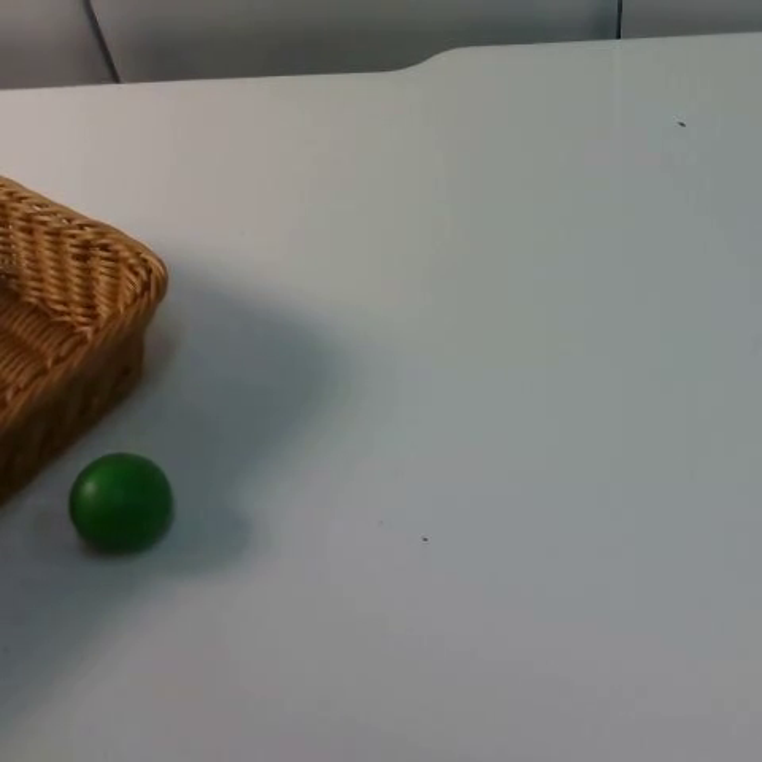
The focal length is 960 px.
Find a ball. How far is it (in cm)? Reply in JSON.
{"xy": [121, 502], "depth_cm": 43.9}
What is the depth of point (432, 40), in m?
0.769
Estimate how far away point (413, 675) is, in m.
0.414
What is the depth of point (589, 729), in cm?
39.7
